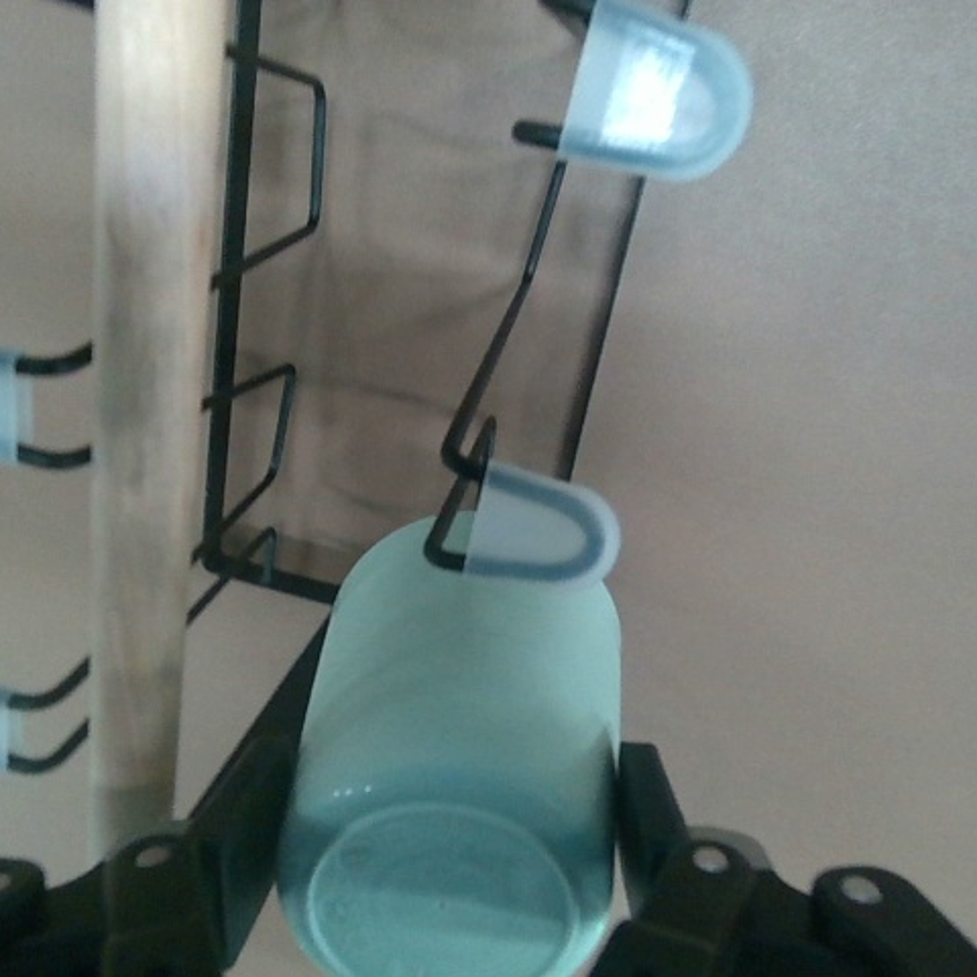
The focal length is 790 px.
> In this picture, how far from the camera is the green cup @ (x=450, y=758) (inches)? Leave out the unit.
5.0
